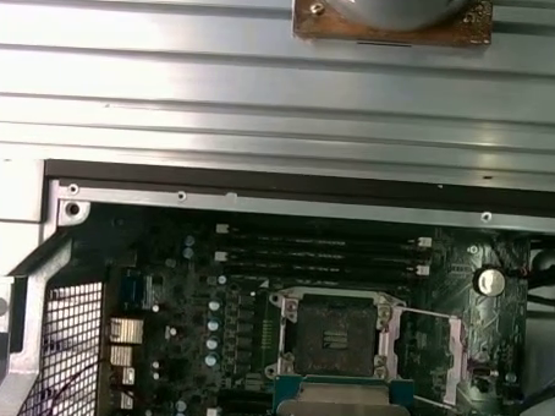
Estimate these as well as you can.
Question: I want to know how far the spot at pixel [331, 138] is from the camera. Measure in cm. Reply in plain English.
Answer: The spot at pixel [331, 138] lies at roughly 39.4 centimeters from the camera.

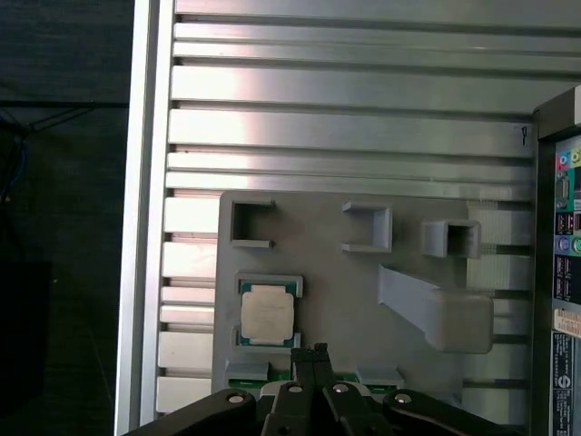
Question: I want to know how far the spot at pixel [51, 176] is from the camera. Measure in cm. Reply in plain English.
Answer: The spot at pixel [51, 176] lies at roughly 119.7 centimeters from the camera.

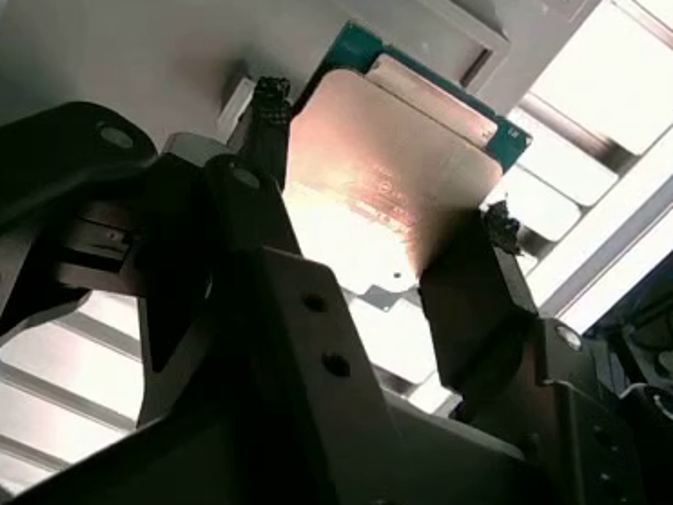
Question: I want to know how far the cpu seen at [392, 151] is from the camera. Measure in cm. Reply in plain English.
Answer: The cpu seen at [392, 151] lies at roughly 14.2 centimeters from the camera.

